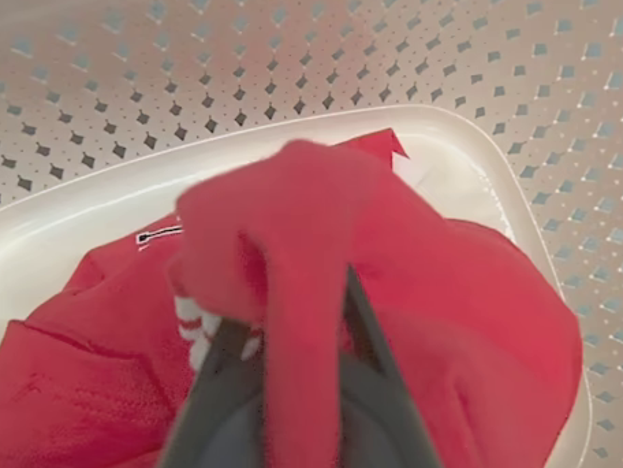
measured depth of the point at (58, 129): 7.6 in
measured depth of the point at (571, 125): 8.0 in
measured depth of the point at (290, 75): 8.3 in
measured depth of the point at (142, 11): 6.2 in
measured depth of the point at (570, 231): 8.7 in
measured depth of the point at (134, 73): 7.1 in
